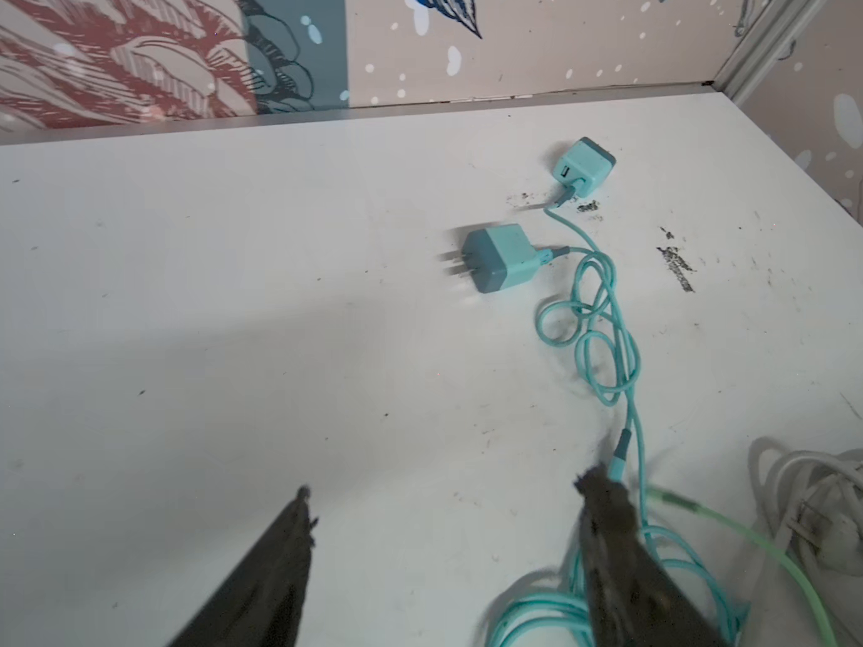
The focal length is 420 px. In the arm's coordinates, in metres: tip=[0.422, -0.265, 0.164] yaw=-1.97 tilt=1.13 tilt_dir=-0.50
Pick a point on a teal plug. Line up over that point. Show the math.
Teal plug: pixel (501, 258)
Spot straight below the gripper: (377, 576)
Offset right in the image ≈ 0.071 m
Offset up in the image ≈ 0.176 m
Image right, in the arm's axes = (cos(yaw), sin(yaw)) = (cos(-1.97), sin(-1.97)) = (-0.389, -0.921)
Image up, in the arm's axes = (-sin(yaw), cos(yaw)) = (0.921, -0.389)
Move = offset right · image right + offset up · image up = 0.071 · (-0.389, -0.921) + 0.176 · (0.921, -0.389) = (0.134, -0.134) m
Target = tip + move = (0.422, -0.265) + (0.134, -0.134) = (0.556, -0.399) m
Length of the move = √(0.134² + (-0.134)²) = 0.190 m
Already lined up (within 0.02 m)? 0.190 ≥ 0.02, so no
